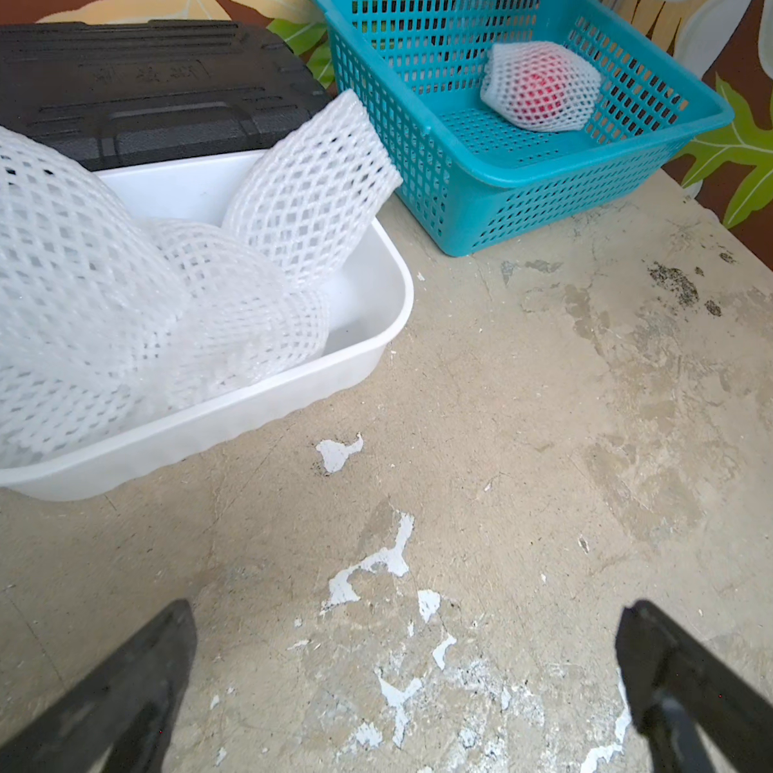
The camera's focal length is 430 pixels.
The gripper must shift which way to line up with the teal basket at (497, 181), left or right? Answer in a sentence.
Relative to the gripper, the teal basket at (497, 181) is on the right.
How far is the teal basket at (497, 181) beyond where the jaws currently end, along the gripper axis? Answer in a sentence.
To be level with the teal basket at (497, 181), the gripper must still advance 25.0 centimeters.
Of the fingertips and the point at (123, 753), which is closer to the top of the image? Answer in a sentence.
The fingertips are closer to the top edge than the point at (123, 753).
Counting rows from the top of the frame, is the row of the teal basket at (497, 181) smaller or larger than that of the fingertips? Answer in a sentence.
The row number is smaller for the teal basket at (497, 181).
